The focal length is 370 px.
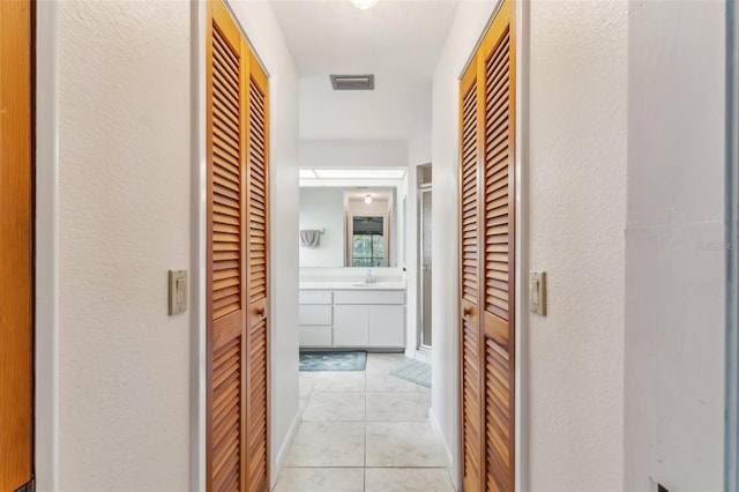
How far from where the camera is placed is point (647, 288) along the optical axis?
0.40m

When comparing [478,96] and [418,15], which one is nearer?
[478,96]

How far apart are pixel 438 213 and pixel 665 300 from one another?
1.91 m

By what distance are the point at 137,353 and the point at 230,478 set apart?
2.50 feet

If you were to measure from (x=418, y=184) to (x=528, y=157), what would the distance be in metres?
2.93

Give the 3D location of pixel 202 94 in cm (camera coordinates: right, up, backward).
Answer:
(-47, 43, -104)

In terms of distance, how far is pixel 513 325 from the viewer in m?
1.09

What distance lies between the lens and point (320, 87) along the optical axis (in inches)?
104

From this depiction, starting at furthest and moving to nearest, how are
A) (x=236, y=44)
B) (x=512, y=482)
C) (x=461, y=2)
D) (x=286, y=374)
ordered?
(x=286, y=374) > (x=461, y=2) > (x=236, y=44) > (x=512, y=482)

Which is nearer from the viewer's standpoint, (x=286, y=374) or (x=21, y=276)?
(x=21, y=276)

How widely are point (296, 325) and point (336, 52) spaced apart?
166 cm

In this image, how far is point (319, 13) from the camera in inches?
71.4

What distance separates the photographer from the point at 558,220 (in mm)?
870

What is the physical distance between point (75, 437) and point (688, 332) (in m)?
0.87

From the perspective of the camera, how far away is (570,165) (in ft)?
2.67

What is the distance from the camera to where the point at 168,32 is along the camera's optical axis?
0.89 meters

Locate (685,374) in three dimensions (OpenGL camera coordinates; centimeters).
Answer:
(30, -12, -36)

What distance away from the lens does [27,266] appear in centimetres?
53

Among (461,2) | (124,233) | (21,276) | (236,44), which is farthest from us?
(461,2)

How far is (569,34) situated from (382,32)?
1396mm

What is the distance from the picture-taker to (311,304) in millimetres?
4074

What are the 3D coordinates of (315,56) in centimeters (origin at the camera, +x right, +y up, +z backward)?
(-32, 113, -220)
